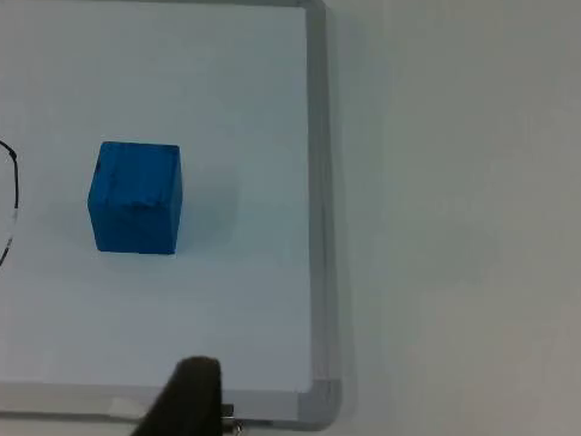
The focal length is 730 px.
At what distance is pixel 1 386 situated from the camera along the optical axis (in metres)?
0.40

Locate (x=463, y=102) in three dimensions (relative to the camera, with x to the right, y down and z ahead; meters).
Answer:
(0.132, -0.089, 0.570)

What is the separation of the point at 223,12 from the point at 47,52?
15.0 centimetres

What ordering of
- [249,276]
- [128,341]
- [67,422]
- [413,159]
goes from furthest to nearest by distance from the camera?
1. [413,159]
2. [249,276]
3. [128,341]
4. [67,422]

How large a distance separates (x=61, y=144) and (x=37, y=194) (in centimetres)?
4.8

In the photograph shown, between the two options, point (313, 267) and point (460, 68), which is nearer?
point (313, 267)

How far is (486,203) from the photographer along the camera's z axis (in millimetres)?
506

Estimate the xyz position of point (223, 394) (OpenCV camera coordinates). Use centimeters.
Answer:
(-3.7, 9.8, 40.3)

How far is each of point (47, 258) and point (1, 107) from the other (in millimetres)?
150

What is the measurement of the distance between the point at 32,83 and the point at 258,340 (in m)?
0.28

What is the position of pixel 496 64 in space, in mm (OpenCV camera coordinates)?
(165, -124, 600)

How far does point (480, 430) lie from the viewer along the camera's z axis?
0.40 metres

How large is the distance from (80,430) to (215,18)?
14.36 inches

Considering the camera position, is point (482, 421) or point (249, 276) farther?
point (249, 276)

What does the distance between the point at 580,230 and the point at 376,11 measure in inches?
10.43

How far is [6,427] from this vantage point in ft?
1.28

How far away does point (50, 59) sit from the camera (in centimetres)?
57.6

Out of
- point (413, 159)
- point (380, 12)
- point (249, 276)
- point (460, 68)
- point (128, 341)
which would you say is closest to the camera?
point (128, 341)

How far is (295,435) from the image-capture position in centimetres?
39.6

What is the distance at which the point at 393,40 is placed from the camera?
616 millimetres

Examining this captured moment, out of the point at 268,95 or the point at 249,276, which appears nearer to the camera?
the point at 249,276

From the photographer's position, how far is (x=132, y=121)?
535mm

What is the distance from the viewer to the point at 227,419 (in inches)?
15.52
